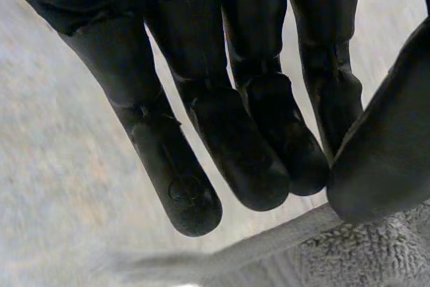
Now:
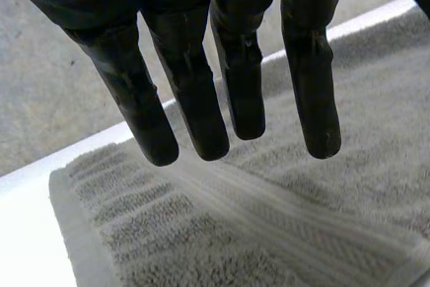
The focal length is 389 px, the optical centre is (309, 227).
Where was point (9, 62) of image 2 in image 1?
[119, 216]
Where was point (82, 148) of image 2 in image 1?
out of view
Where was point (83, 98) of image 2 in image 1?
[180, 244]
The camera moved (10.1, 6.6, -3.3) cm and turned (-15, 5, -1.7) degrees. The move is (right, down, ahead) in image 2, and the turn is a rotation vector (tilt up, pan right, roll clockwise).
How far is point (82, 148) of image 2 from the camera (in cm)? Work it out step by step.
In image 1: out of view, so can't triangulate
Estimated depth ≈ 55.9 cm
